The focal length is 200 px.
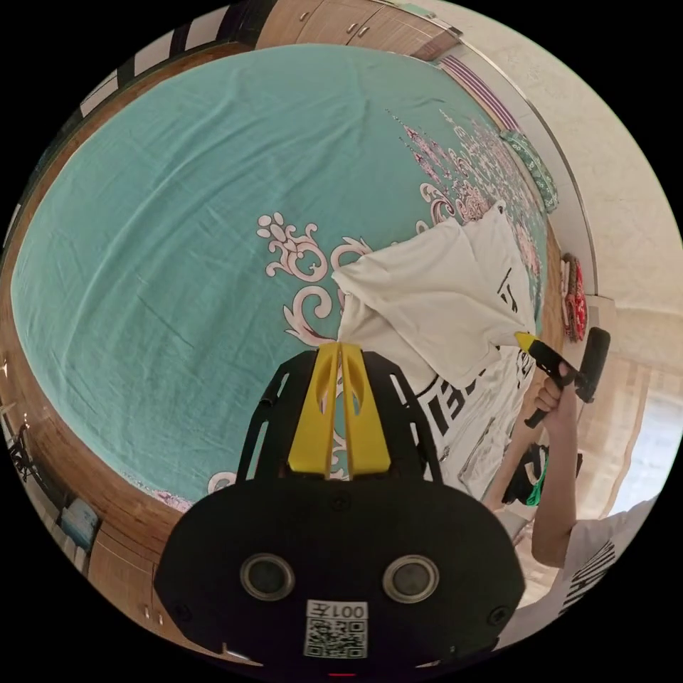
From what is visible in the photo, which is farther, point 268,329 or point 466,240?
point 466,240

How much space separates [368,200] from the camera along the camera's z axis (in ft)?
0.584

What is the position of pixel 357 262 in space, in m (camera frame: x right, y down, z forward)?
(0.013, -0.079, 0.179)

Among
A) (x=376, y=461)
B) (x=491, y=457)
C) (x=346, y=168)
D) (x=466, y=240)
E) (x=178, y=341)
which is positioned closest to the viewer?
(x=376, y=461)

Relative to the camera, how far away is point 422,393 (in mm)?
227

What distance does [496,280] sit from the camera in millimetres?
293

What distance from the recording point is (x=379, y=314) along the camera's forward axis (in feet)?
0.661

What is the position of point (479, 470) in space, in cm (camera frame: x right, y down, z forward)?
(29.9, 27.4, 33.2)

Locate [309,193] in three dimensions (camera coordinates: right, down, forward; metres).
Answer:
(-0.032, -0.142, 0.153)

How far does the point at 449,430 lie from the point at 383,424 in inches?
9.87

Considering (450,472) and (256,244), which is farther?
(450,472)

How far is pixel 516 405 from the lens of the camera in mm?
411

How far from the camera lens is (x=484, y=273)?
0.269 m

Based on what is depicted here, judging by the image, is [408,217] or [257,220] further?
[408,217]

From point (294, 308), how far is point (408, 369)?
0.140 metres

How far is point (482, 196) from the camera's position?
0.944 ft

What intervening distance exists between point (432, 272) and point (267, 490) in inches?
9.91

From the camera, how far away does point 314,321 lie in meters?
0.168

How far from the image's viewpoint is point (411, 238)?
20.3 cm

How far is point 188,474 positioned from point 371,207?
0.999 ft

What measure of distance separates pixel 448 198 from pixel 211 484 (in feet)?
1.486

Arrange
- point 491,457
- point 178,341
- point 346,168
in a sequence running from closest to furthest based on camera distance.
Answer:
point 178,341, point 346,168, point 491,457

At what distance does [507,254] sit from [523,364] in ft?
0.978
